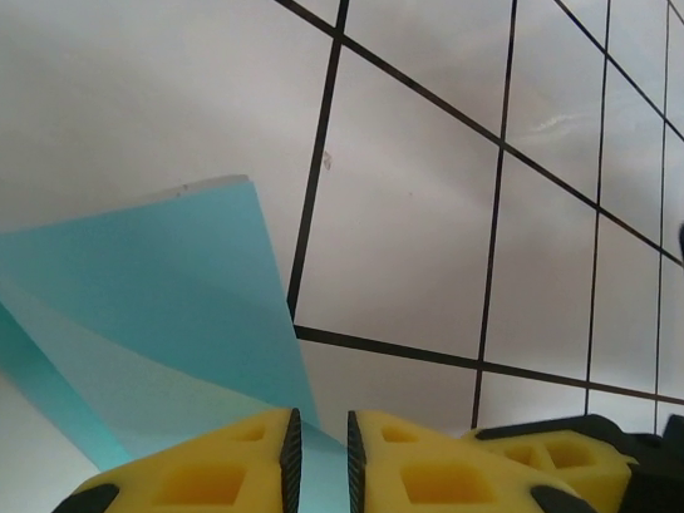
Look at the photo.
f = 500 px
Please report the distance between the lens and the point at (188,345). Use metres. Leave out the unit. 0.13
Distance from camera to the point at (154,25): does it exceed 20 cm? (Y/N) N
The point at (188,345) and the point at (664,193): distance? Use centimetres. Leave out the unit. 37
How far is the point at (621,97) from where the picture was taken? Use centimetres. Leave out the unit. 32
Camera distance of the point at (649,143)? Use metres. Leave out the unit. 0.35
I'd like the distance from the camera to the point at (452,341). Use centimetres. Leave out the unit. 20
